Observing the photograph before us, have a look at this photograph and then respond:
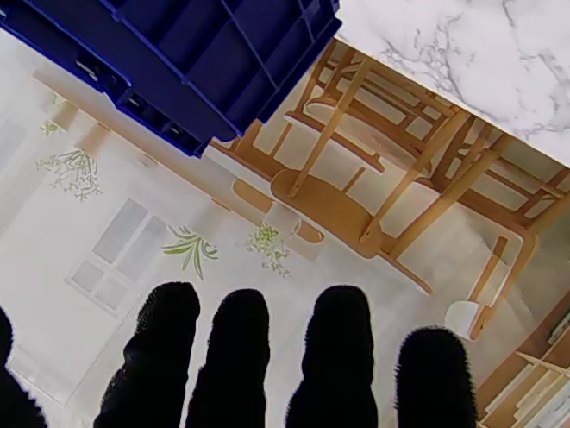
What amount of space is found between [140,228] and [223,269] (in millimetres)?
132

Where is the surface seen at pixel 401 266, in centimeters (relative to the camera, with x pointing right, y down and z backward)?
(15.5, 7.4, -68.3)

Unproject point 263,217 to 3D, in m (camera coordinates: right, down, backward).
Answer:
(-0.033, 0.007, -0.672)

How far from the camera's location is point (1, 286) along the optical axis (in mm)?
604

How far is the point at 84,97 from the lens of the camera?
0.68m

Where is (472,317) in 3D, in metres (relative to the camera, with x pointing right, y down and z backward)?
(0.246, 0.141, -0.677)

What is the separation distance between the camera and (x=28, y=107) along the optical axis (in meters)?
0.67

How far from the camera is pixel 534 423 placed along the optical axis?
664 millimetres

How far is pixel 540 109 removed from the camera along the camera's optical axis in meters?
0.34

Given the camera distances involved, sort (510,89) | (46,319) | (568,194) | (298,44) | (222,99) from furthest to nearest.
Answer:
(568,194)
(46,319)
(510,89)
(298,44)
(222,99)

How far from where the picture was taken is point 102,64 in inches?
6.46

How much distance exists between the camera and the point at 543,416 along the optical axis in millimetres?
663

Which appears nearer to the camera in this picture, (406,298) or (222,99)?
(222,99)

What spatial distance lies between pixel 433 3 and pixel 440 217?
0.42 m

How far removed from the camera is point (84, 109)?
2.220ft

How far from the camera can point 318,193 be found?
687mm

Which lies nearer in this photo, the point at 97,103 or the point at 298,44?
the point at 298,44

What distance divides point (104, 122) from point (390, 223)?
434mm

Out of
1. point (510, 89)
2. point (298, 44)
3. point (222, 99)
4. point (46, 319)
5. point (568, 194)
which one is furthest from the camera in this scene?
point (568, 194)

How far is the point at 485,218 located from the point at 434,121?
5.68 inches

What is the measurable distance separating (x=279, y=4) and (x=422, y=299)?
544 millimetres

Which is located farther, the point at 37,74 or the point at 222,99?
the point at 37,74

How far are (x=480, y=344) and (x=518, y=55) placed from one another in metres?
0.48
